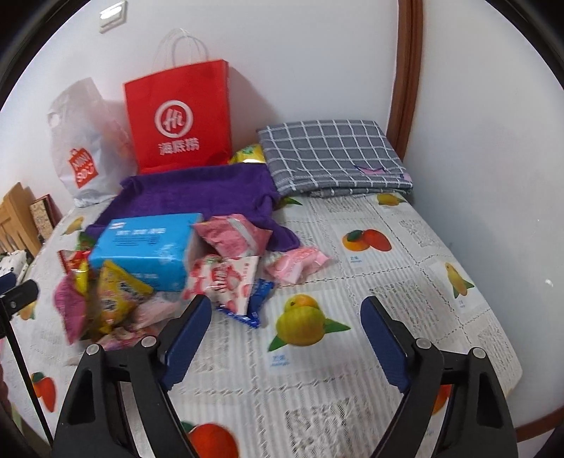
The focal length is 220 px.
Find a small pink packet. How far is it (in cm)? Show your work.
Position in the image: (298, 263)
Edges: (277, 279), (318, 249)
Size in pixels = √((318 - 277)² + (279 - 249)²) = 51 px
Actual size ≈ 6.1 cm
Depth = focal length × actual size / size in pixels = 220 × 6.1 / 51 = 26.3 cm
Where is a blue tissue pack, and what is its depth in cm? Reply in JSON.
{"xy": [157, 248], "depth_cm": 21.1}
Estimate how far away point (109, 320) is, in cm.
15.0
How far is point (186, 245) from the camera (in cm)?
22.1
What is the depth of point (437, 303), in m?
0.22
